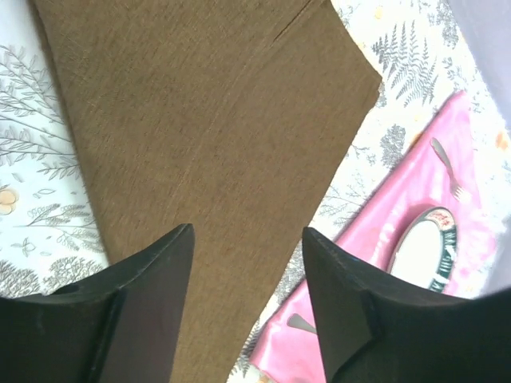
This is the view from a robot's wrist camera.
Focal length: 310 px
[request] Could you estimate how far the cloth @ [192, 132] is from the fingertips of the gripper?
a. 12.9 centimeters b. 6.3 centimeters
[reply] a.
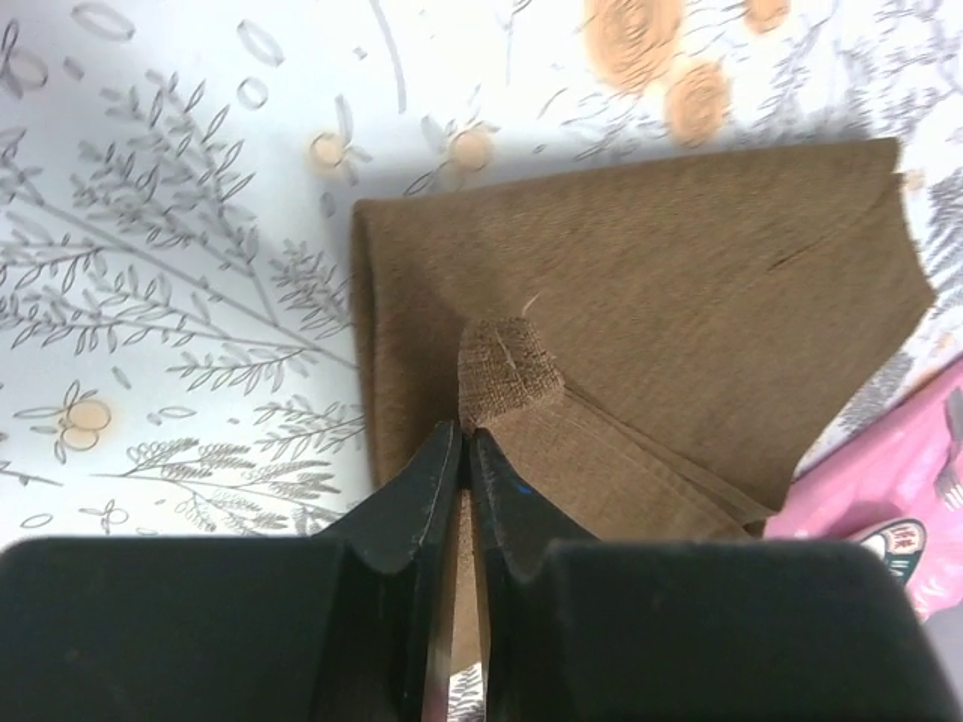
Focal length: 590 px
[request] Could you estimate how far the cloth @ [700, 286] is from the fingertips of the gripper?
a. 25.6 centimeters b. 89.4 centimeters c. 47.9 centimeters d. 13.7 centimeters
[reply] d.
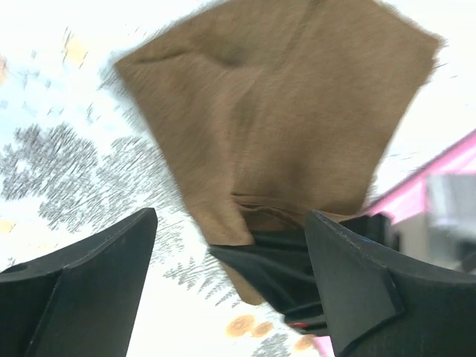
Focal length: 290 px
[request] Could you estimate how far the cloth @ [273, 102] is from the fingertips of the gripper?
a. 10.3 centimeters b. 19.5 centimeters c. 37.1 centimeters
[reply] a.
